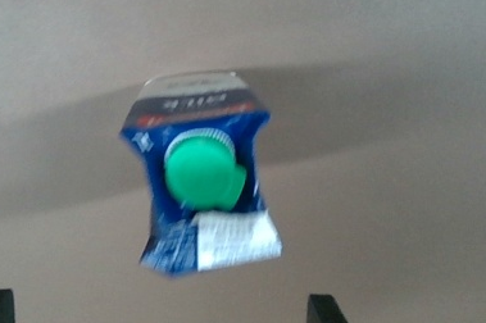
The milk @ (201, 192) is positioned to the gripper's right.
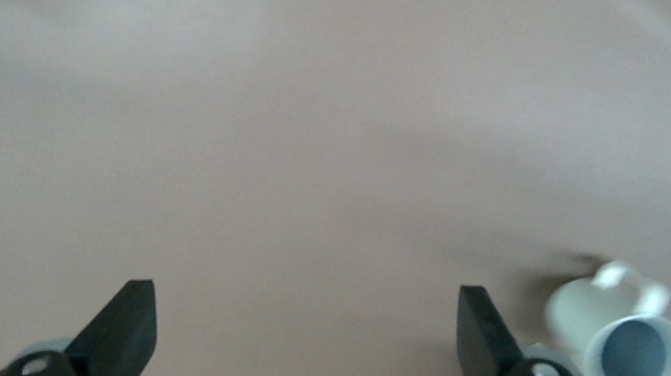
The cup @ (608, 327) is positioned to the gripper's right.
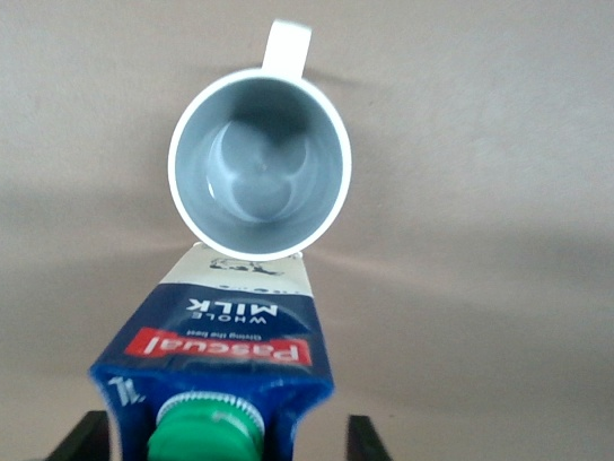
The cup @ (261, 175) is positioned to the gripper's right.
